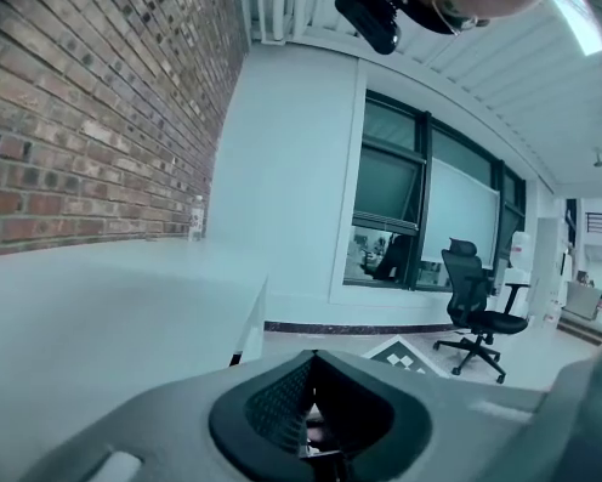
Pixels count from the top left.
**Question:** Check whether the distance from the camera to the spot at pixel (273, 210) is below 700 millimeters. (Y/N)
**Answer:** N

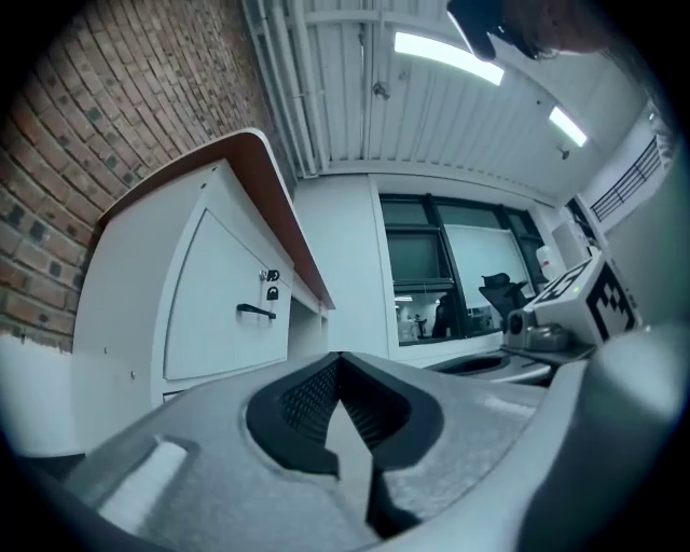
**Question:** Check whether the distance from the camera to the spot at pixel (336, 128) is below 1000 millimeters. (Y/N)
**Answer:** N

